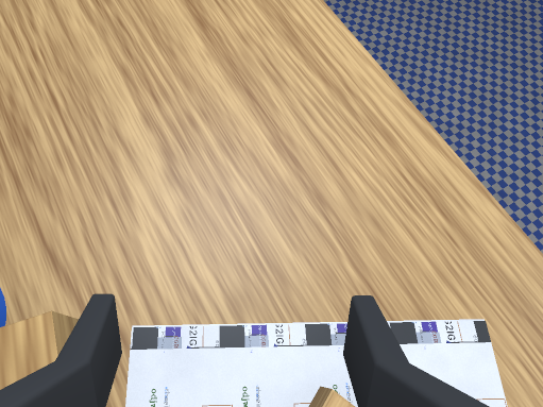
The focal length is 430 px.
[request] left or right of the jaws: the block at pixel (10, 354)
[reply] left
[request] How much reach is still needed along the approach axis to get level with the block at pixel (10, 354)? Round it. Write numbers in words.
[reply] eight centimetres
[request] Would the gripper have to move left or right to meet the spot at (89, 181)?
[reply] left
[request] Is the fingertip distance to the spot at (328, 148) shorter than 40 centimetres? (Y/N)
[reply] Y
